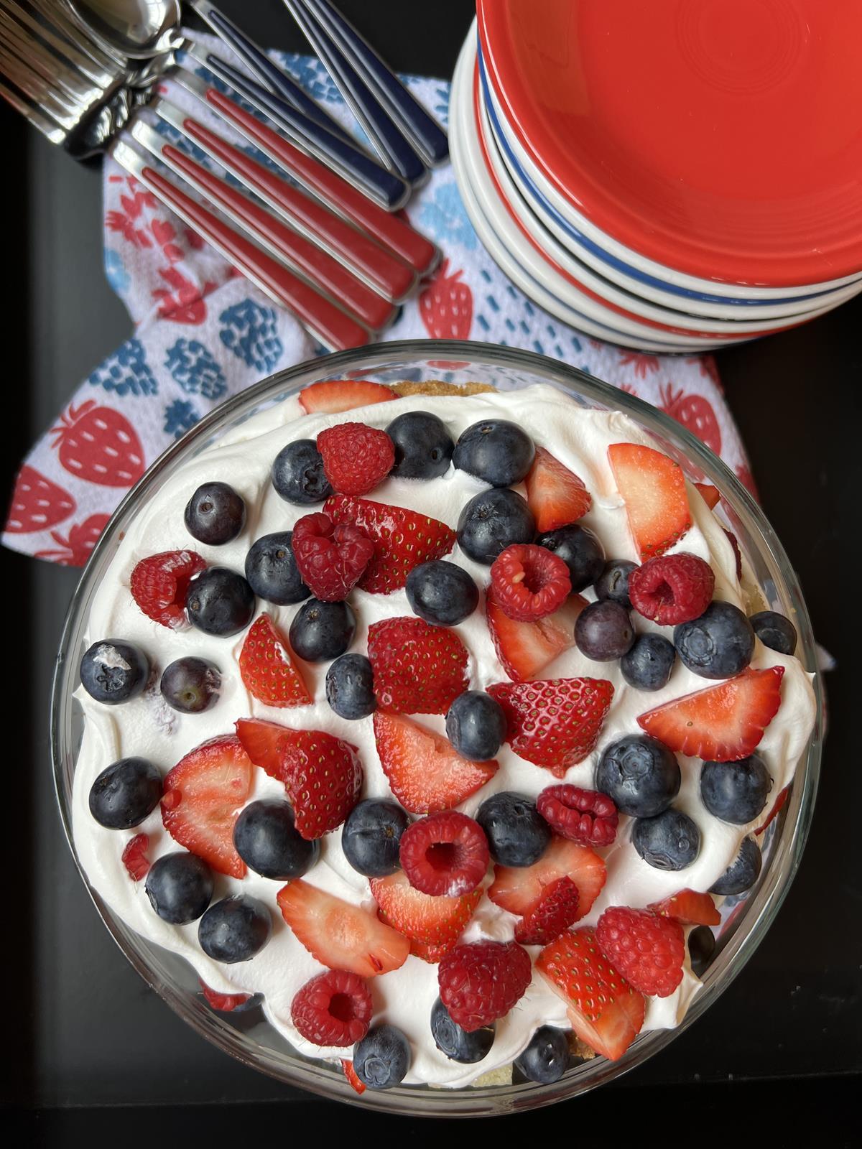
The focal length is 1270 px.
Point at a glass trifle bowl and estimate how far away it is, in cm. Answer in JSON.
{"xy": [258, 1012], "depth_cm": 35.6}
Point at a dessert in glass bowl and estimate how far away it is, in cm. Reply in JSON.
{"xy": [442, 724], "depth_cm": 32.5}
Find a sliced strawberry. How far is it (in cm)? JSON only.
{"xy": [718, 717], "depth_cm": 31.4}
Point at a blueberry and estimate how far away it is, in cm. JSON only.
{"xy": [273, 842], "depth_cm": 30.9}
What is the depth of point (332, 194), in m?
0.409
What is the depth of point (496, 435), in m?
0.323
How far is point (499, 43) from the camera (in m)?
0.329
